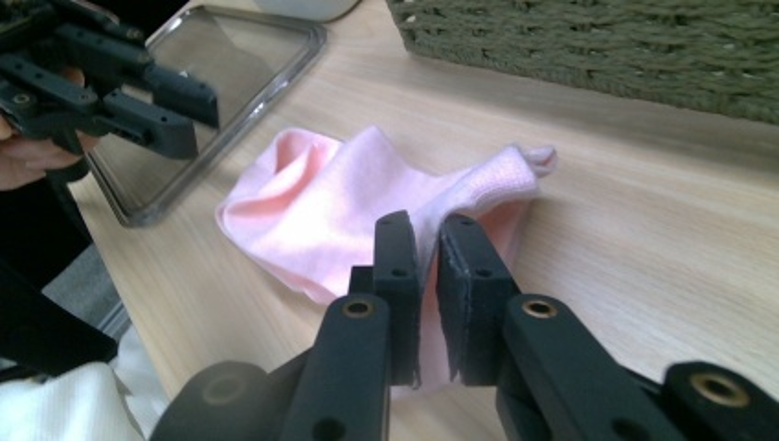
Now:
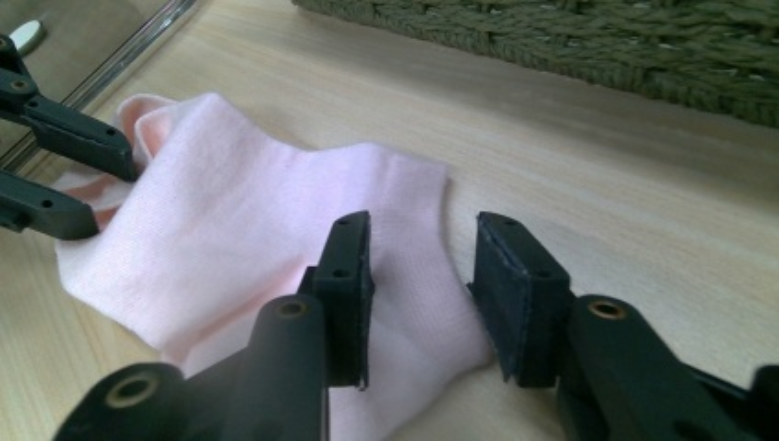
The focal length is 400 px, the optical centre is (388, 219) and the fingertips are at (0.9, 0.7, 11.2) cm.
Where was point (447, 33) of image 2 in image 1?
[549, 71]
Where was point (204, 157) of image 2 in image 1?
[364, 168]
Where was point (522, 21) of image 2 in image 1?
[619, 60]
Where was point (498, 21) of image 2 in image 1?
[597, 61]
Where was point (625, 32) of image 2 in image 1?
[712, 66]
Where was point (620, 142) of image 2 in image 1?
[709, 154]
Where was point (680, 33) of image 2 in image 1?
[762, 66]
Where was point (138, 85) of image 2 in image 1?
[276, 118]
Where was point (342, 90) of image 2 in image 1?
[458, 119]
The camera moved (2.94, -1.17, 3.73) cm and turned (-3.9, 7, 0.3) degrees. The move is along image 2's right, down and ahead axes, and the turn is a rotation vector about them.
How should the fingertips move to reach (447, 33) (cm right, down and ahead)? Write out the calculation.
In image 1: (549, 71)
Lens distortion: small
Without the rotation = (549, 71) rotated by (3.9, -7, -0.3) degrees = (497, 45)
Shift in x = 497 - 447 = 50 px
Pixels from centre = 497 - 388 = 109 px
Depth = (focal length * move right - pixels from centre * move ahead) / shift = (400 * 2.94 - 109 * 3.73) / 50 = (1176 - 406.57) / 50 = 769.43 / 50 = 15.4 cm
Right of the camera = (x - centre x) * depth / focal length = (447 - 388) * 15.4 / 400 = 2.3 cm
Down from the camera = (y - centre y) * depth / focal length = (33 - 219) * 15.4 / 400 = -7.2 cm
Offset = (right, down, depth) - fingertips = (2.3, -7.2, 15.4) - (0.9, 0.7, 11.2) = (1.4, -7.9, 4.2) cm
Would closing now pinch that exact spot? no
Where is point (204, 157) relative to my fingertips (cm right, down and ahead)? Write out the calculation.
In image 1: (364, 168)
Lens distortion: small
Without the rotation = (364, 168) rotated by (3.9, -7, -0.3) degrees = (313, 139)
Shift in x = 313 - 204 = 109 px
Pixels from centre = 313 - 388 = -75 px
Depth = (focal length * move right - pixels from centre * move ahead) / shift = (400 * 2.94 - (-75) * 3.73) / 109 = (1176 - (-279.75)) / 109 = 1455.75 / 109 = 13.4 cm
Right of the camera = (x - centre x) * depth / focal length = (204 - 388) * 13.4 / 400 = -6.2 cm
Down from the camera = (y - centre y) * depth / focal length = (157 - 219) * 13.4 / 400 = -2.1 cm
Offset = (right, down, depth) - fingertips = (-6.2, -2.1, 13.4) - (0.9, 0.7, 11.2) = (-7.1, -2.8, 2.2) cm
Would closing now pinch that exact spot? no
